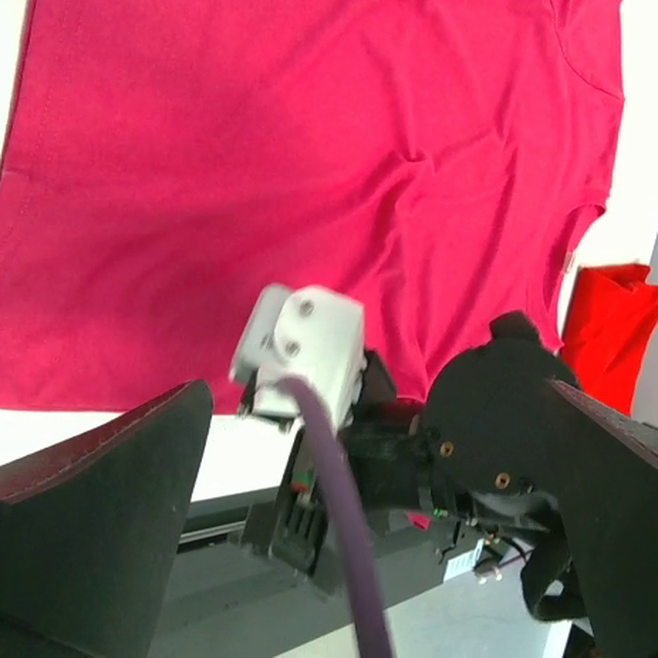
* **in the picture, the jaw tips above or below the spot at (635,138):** below
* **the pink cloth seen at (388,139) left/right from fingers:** 11mm to the right
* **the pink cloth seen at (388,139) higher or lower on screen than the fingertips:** higher
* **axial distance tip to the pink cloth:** 302mm
